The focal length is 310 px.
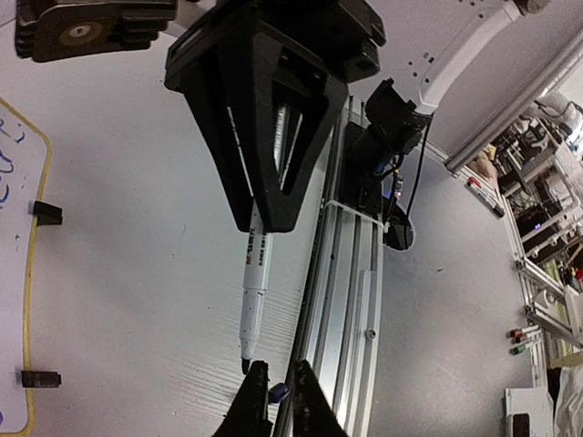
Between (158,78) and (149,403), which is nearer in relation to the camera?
(149,403)

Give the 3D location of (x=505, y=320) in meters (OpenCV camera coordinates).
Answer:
(0.414, 0.200, 0.455)

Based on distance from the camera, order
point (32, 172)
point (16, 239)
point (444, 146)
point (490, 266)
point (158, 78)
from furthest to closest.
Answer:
point (444, 146) > point (490, 266) > point (158, 78) > point (32, 172) > point (16, 239)

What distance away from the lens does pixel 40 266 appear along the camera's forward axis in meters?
0.231

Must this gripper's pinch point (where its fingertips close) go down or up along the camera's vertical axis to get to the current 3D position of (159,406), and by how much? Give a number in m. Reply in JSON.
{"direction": "down", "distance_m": 0.115}

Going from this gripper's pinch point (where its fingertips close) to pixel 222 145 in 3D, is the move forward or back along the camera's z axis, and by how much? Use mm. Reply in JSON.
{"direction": "forward", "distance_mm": 31}

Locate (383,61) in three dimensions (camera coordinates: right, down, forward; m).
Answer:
(0.191, -0.291, 0.528)

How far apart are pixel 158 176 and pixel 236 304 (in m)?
0.173

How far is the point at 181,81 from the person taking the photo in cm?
13.0

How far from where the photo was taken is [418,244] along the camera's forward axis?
45.2 cm

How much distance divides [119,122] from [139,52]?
0.624 ft

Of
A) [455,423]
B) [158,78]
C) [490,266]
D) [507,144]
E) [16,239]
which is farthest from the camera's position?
[507,144]

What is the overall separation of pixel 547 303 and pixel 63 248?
91.1 centimetres

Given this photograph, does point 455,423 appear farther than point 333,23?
Yes

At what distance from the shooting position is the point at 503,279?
1.710 ft

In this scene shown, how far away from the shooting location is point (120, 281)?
0.861ft

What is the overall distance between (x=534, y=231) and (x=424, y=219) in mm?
2005

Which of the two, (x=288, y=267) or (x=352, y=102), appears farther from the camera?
(x=352, y=102)

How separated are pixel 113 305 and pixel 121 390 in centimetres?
7.8

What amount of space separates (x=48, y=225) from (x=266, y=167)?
273mm

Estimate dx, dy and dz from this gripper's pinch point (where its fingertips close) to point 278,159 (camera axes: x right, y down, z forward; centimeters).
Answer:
(-0.3, -7.5, 3.8)

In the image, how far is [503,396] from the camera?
35.5cm

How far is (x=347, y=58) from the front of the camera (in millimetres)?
126

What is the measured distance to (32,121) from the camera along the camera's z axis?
0.986 ft

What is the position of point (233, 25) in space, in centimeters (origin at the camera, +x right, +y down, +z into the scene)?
(-2.0, -7.3, 10.6)

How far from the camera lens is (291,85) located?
0.124 metres

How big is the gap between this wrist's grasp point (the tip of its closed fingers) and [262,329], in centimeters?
21.5
